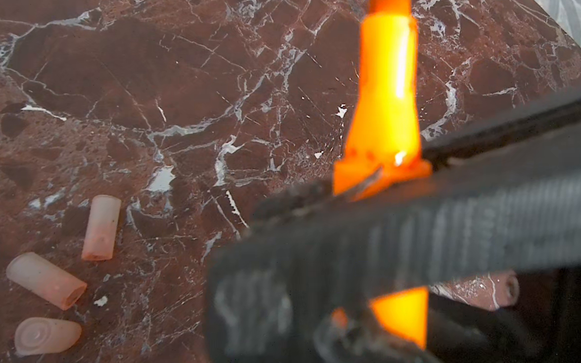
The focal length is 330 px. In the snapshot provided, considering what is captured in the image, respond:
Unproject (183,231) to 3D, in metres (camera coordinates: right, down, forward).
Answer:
(-0.071, 0.031, 0.251)

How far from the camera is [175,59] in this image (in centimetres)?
30.1

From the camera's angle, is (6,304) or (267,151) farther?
(267,151)

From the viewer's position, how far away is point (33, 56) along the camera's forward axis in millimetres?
282

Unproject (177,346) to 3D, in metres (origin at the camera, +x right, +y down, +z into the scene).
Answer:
(-0.066, 0.094, 0.227)

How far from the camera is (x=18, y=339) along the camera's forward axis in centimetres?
19.0

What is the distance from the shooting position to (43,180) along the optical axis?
0.252m

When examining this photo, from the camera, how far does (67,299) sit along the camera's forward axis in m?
0.220

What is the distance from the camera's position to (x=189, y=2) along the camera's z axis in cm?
32.5

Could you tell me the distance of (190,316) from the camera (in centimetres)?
23.3

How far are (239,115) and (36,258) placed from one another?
153 mm

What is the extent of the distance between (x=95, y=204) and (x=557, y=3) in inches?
26.77

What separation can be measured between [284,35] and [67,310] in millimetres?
261

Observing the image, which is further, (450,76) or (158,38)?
(450,76)

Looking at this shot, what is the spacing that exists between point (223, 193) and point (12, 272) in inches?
4.67

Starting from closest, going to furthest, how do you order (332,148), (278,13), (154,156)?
(154,156), (332,148), (278,13)

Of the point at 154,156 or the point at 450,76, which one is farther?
the point at 450,76

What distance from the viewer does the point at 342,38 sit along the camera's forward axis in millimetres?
342

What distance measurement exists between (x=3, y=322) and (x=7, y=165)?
0.298 feet

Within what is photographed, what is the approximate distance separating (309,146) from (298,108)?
0.036 meters

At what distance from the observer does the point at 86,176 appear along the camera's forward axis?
0.841ft

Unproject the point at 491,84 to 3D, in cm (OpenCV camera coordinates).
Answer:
(23.9, -10.8, 35.6)

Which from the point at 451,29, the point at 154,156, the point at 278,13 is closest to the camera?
the point at 154,156
